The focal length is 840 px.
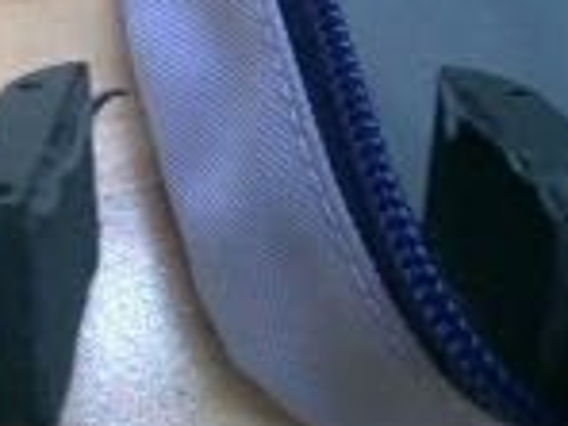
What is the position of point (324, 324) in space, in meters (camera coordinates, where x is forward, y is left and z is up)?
(0.086, -0.004, -0.011)

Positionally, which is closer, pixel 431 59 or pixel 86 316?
pixel 86 316

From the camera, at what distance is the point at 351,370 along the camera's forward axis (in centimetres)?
8.6

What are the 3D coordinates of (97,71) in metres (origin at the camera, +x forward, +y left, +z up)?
(0.121, 0.028, 0.021)

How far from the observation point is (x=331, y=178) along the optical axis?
0.076 meters

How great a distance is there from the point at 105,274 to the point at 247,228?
2.7 centimetres

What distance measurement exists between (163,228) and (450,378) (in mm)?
56

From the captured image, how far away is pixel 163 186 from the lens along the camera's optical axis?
118 mm

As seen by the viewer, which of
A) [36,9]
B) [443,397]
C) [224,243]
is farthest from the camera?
[36,9]

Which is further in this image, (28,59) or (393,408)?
(28,59)

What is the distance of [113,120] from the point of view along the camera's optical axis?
0.119 meters

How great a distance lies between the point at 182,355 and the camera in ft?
0.362

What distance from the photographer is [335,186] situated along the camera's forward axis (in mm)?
76

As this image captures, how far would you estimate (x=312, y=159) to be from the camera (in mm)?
79

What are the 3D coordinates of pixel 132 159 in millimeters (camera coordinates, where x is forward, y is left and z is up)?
(118, 22, 8)

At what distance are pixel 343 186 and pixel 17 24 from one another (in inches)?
2.77

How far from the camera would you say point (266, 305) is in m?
0.096

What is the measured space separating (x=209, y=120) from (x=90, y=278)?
0.027 meters

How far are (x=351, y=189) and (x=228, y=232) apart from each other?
1.15 inches

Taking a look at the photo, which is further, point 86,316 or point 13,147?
point 86,316

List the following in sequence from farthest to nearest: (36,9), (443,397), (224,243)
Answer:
(36,9)
(224,243)
(443,397)

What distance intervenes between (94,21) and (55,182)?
0.052 metres

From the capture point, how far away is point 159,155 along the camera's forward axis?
11.4 cm
